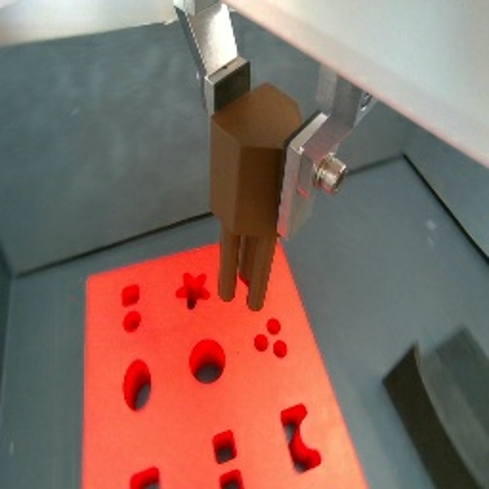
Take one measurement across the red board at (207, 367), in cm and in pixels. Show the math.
Actual span ≈ 23.6 cm
Edges: (85, 367), (323, 367)
Apparent span = 323 - 85 = 238 px
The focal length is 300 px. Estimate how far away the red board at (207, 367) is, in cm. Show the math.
Depth = focal length * actual span / apparent span = 300 * 23.6 / 238 = 29.7 cm
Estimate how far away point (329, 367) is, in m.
0.354
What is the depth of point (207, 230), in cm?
44.3
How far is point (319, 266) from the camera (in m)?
0.423
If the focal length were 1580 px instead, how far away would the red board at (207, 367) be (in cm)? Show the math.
Depth = focal length * actual span / apparent span = 1580 * 23.6 / 238 = 156.7 cm
